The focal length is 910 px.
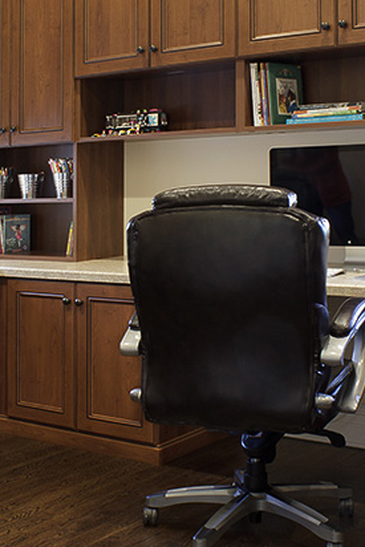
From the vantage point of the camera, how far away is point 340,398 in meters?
2.65

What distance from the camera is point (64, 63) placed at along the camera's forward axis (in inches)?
167

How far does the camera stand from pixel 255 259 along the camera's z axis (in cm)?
244

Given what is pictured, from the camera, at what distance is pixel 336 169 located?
3.63 m

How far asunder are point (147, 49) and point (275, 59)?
0.57 metres

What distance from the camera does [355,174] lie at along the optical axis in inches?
141

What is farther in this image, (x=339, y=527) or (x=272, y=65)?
(x=272, y=65)

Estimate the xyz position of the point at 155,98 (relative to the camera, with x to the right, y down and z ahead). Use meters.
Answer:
(-0.13, -0.84, 4.35)

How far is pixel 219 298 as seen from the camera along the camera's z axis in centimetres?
252

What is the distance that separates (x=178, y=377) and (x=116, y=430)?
1.17 m

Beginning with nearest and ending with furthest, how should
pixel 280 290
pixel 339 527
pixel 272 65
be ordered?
pixel 280 290, pixel 339 527, pixel 272 65

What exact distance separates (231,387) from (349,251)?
1.38 metres

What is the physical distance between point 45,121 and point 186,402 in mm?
2086

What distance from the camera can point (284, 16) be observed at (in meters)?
3.54

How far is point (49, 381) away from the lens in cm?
398

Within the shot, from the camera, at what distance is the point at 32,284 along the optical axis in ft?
13.1

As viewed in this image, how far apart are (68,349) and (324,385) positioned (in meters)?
1.54

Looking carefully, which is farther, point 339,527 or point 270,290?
point 339,527

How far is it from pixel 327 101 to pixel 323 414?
1.65 metres

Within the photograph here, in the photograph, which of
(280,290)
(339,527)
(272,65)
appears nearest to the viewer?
(280,290)

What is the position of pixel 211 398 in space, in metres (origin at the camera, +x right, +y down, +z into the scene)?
(0.08, 0.36, 2.63)

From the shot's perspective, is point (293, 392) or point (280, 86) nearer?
point (293, 392)

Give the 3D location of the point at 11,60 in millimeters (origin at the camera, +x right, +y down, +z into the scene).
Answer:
(-849, -1057, 4444)
